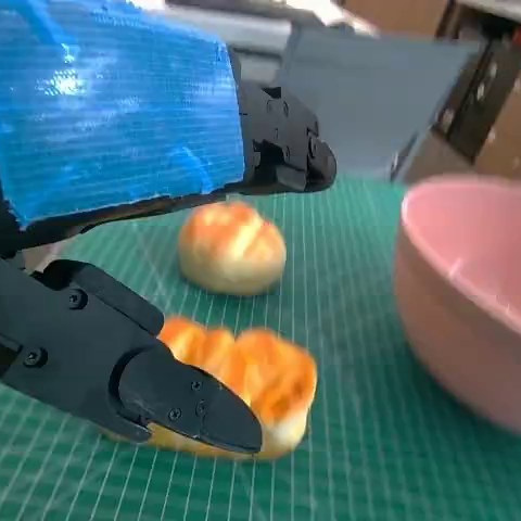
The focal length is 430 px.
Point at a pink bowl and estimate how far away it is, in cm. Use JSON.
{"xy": [500, 293], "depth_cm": 33.6}
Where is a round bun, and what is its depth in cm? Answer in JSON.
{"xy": [231, 250], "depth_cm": 28.2}
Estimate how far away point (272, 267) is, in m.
0.29
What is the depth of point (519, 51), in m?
2.40
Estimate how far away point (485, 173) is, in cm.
249.1
